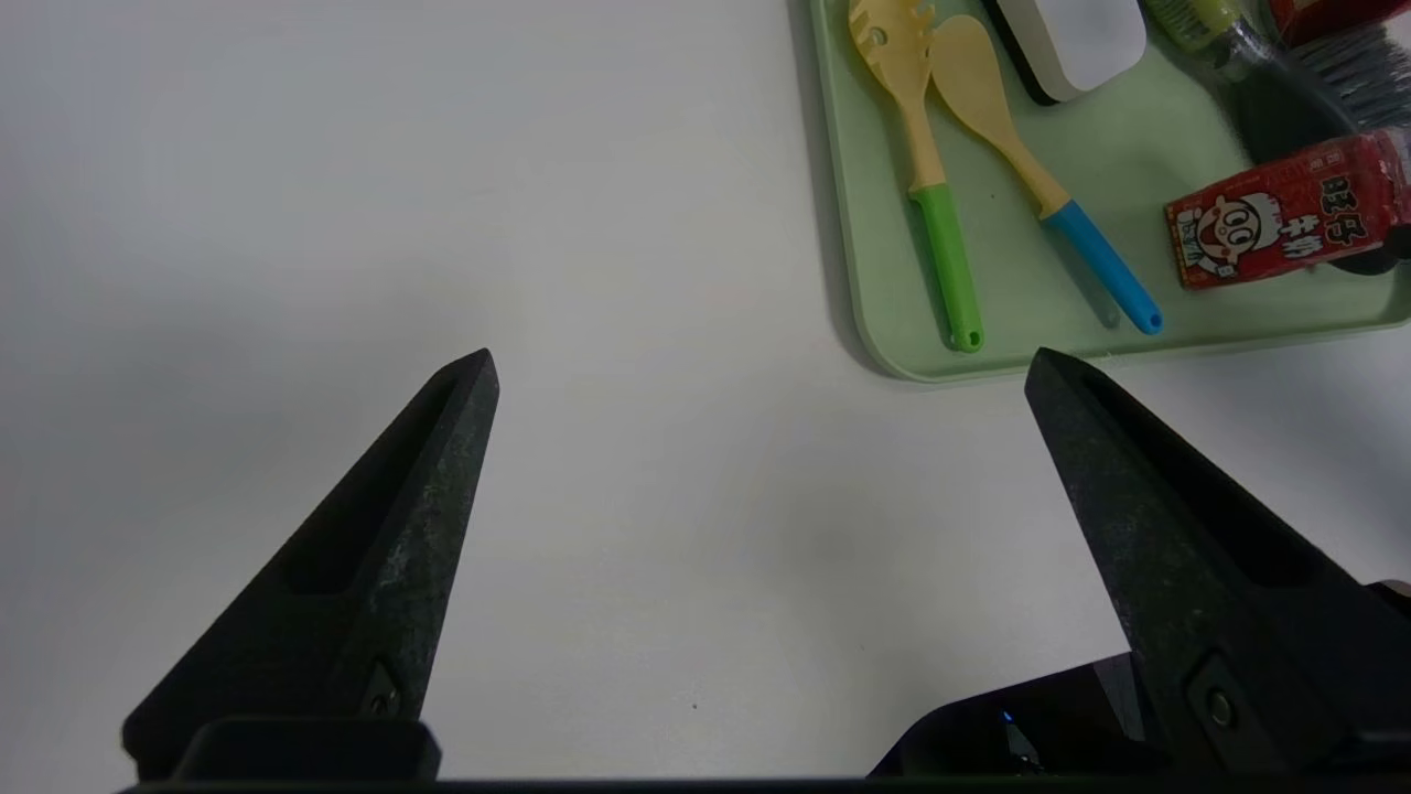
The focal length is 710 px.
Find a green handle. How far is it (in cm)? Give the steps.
Location: (933, 196)
Endpoints: (929, 187), (975, 350)
Span in the image = √((975 - 929)² + (350 - 187)²) = 169 px
Actual span ≈ 7.7 cm
Depth = focal length × actual span / span in the image = 710 × 7.7 / 169 = 32.3 cm
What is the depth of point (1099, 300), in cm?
35.5
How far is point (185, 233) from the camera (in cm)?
24.9
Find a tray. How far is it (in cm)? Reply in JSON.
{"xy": [1133, 145], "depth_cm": 37.0}
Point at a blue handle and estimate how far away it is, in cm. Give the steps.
Location: (1070, 218)
Endpoints: (1058, 210), (1162, 327)
Span in the image = √((1162 - 1058)² + (327 - 210)²) = 157 px
Actual span ≈ 7.7 cm
Depth = focal length × actual span / span in the image = 710 × 7.7 / 157 = 34.8 cm
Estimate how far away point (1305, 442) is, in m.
0.389
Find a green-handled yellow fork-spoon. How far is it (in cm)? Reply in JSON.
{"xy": [898, 34], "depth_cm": 32.2}
